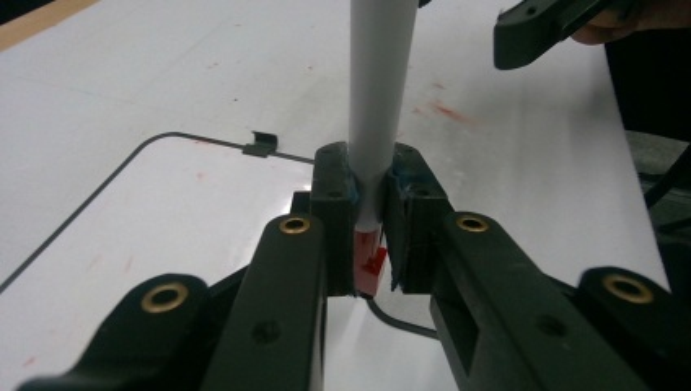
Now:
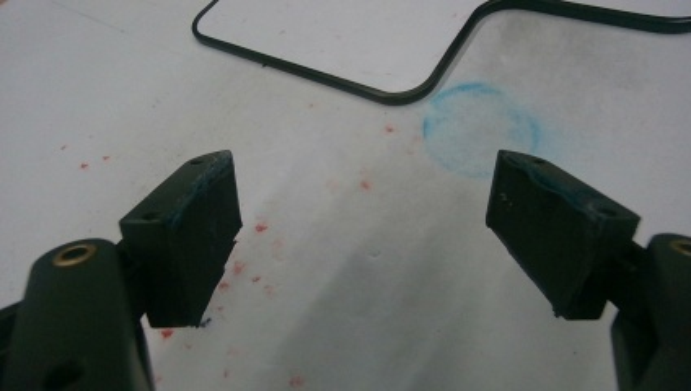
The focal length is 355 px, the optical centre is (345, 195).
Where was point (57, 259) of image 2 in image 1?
on the gripper
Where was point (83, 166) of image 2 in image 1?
out of view
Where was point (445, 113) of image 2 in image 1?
out of view
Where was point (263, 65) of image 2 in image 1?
out of view
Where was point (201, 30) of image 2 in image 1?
out of view
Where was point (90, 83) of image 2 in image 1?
out of view
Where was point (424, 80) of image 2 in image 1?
out of view
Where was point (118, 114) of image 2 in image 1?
out of view
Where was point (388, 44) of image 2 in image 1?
out of view
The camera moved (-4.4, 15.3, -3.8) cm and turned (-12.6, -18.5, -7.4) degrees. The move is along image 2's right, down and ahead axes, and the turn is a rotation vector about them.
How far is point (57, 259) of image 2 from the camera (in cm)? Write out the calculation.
Match in image 1: it moves with the camera, so can't triangulate
Estimated depth ≈ 6.8 cm
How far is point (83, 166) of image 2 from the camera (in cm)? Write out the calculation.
Match in image 1: out of view, so can't triangulate
Estimated depth ≈ 18.1 cm
